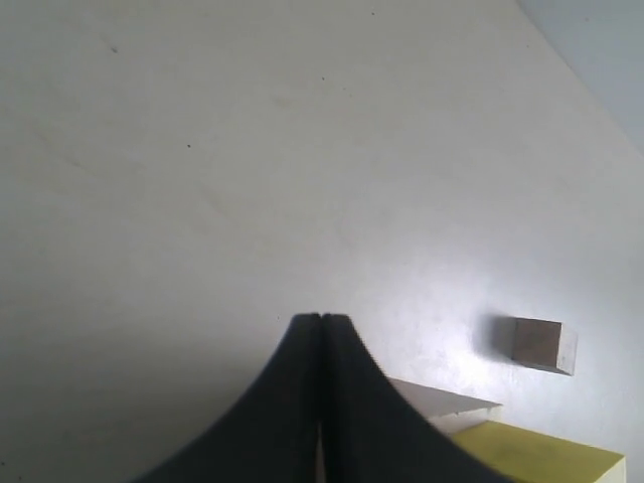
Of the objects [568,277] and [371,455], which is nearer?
[371,455]

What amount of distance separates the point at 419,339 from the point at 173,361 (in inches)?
7.41

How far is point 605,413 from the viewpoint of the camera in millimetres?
619

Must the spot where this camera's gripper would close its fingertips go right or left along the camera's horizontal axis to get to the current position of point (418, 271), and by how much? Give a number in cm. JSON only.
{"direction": "right", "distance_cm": 6.8}

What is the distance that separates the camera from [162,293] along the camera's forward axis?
215 mm

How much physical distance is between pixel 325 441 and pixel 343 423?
0.098 ft

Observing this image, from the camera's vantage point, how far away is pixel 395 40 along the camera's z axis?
345 mm

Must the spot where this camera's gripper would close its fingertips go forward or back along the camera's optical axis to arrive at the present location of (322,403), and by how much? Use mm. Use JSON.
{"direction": "back", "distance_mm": 19}

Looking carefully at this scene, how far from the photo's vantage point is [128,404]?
0.663ft

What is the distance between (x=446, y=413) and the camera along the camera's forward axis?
8.87 inches

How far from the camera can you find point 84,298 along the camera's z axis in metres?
0.19

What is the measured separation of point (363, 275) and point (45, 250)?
181 mm

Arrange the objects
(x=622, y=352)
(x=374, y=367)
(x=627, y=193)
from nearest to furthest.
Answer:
(x=374, y=367) < (x=622, y=352) < (x=627, y=193)

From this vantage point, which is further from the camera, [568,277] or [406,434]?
[568,277]

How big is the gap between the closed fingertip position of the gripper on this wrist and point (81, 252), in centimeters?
12.0

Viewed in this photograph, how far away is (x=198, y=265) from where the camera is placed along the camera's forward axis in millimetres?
228

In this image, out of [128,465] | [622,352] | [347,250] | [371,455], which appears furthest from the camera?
[622,352]

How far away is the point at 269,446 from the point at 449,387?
338mm

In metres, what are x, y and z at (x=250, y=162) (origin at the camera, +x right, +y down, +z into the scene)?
(-0.036, -0.029, 0.251)

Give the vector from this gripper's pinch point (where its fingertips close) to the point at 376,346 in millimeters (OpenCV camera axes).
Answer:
(34, 49, 195)

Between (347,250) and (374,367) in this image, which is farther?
(347,250)

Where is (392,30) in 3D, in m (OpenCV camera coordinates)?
(0.050, -0.130, 0.343)

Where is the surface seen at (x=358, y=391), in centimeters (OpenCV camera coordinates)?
(0.6, 2.8, 8.2)

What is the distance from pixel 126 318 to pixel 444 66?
30.1 cm

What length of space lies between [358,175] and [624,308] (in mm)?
573

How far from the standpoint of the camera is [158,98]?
0.22 m

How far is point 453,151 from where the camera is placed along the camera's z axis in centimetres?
39.3
